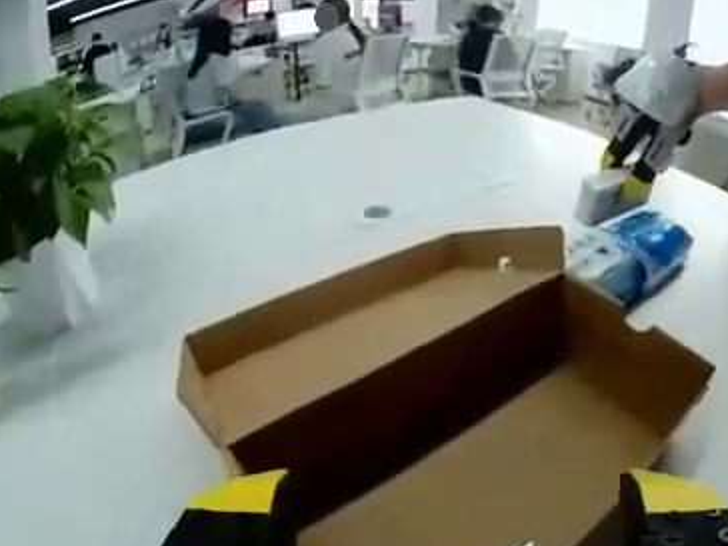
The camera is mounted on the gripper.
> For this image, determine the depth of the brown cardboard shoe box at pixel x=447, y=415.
31.4 centimeters.
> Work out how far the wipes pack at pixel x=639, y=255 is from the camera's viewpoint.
39.1 centimeters.
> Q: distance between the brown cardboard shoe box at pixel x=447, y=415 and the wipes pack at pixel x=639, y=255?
27.9 centimeters.
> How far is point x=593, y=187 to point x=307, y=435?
40.0 centimeters.
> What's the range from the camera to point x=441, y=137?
91.3 centimeters.
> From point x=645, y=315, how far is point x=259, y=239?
50.2 centimeters.
